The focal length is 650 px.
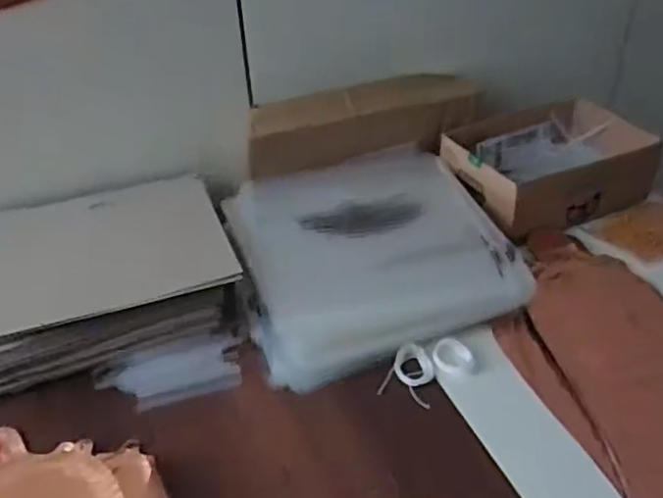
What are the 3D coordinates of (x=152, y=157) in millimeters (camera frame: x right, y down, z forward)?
(-182, -93, 657)

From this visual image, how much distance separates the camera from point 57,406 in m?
0.488

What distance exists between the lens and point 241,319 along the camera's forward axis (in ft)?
1.785

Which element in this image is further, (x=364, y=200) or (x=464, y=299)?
(x=364, y=200)

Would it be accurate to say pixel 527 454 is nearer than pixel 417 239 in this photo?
Yes

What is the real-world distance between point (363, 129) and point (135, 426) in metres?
0.353

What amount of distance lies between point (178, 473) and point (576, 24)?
67.0 cm

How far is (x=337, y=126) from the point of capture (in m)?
0.637

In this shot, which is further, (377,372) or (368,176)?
(368,176)

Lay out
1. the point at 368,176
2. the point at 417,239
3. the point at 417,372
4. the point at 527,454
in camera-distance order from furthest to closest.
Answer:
the point at 368,176, the point at 417,239, the point at 417,372, the point at 527,454

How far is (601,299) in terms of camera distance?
1.782 feet

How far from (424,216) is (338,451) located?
242 mm

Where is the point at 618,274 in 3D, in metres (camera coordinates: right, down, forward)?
(0.251, 0.023, 0.567)

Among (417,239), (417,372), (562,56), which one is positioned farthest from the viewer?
(562,56)

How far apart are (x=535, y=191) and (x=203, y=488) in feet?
1.338

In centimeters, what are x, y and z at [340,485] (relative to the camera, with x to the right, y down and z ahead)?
(0.6, 15.7, 43.0)

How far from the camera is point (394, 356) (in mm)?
516

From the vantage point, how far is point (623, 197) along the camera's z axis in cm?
63.7

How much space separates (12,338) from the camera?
1.606 ft

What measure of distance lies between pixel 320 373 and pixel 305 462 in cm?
7.7

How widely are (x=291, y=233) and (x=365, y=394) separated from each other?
0.165 meters

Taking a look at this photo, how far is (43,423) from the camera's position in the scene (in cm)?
47.7

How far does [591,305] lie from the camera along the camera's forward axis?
0.538m
